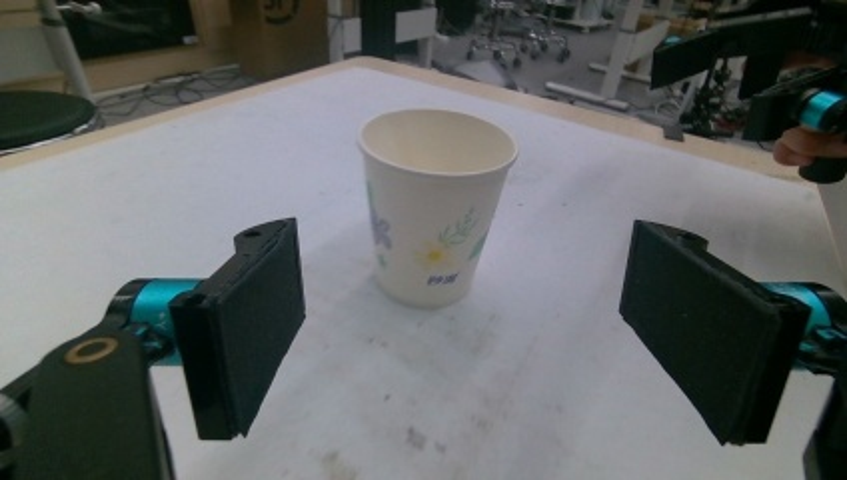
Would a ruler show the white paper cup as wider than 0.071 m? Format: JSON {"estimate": false}
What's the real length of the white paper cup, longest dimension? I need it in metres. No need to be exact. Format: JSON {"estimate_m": 0.1}
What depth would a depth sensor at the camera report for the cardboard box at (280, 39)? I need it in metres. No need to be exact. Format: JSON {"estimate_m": 2.3}
